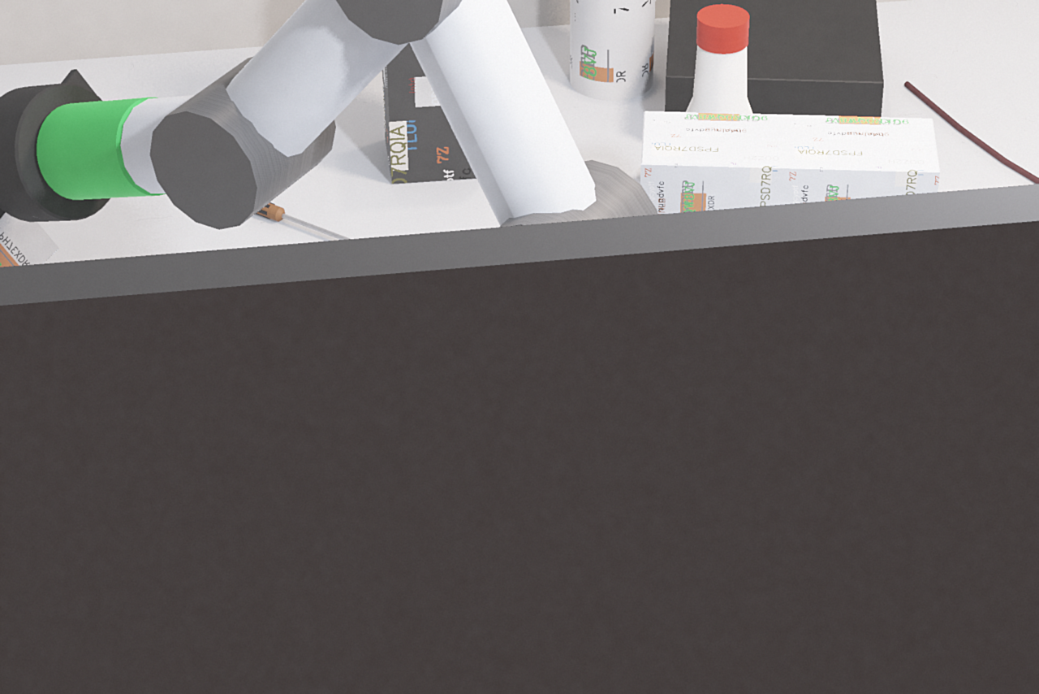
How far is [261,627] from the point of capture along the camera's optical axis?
0.762 meters

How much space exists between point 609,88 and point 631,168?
10.2 centimetres

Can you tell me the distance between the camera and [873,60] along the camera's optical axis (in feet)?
5.875

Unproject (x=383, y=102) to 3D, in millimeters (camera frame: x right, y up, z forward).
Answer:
(-97, 174, 1807)

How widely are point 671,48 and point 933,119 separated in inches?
7.93

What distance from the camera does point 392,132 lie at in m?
1.748

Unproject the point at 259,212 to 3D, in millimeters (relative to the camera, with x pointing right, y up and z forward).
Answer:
(-178, 92, 1732)

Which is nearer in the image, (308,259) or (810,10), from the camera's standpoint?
(308,259)

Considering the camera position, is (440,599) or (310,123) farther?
(310,123)

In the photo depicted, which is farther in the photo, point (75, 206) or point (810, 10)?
point (810, 10)

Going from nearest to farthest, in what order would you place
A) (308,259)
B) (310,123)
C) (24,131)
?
(308,259) → (310,123) → (24,131)

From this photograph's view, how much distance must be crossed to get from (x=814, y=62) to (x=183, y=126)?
606 mm

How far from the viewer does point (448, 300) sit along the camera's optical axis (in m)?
0.707

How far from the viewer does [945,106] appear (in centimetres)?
185.9

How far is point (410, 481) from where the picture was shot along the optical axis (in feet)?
2.427

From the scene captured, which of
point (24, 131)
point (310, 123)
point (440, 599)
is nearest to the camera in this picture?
point (440, 599)

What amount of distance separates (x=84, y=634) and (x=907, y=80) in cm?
124.7

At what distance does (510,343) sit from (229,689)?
14.7cm

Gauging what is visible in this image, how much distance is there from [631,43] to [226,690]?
1.135 meters

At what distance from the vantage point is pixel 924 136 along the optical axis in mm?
1371

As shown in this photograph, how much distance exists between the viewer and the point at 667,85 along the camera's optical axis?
5.832 ft

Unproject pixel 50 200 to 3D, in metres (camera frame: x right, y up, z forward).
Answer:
(-0.268, 0.084, 1.449)

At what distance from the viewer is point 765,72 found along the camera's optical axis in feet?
5.829
